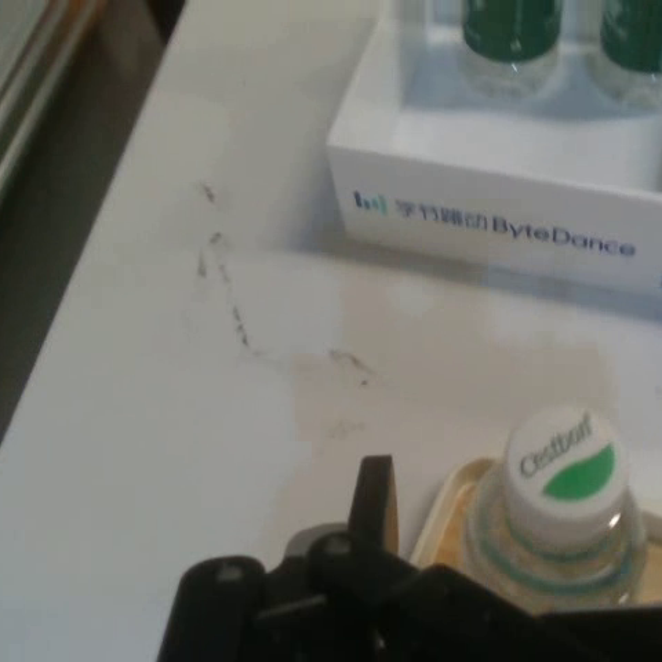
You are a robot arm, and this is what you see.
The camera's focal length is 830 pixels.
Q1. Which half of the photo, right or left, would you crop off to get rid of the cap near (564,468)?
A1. right

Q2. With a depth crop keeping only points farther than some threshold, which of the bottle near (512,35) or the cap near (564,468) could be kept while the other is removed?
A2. the bottle

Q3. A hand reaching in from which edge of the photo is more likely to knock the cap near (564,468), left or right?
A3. right

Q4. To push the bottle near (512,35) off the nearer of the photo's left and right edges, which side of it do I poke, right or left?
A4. left

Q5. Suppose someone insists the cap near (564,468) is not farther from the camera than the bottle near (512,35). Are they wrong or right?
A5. right

